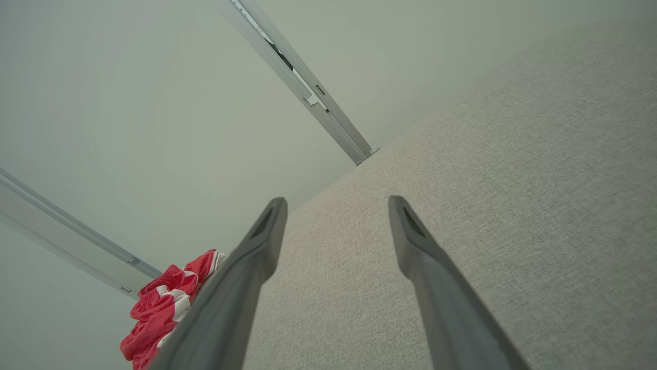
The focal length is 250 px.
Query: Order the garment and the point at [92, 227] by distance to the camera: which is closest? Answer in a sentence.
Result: In this photo, of the garment and the point at [92, 227], the one closer to the camera is the garment.
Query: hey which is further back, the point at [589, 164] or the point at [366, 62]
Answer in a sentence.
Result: Between the point at [589, 164] and the point at [366, 62], the object deeper in the scene is the point at [366, 62].
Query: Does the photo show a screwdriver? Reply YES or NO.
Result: NO.
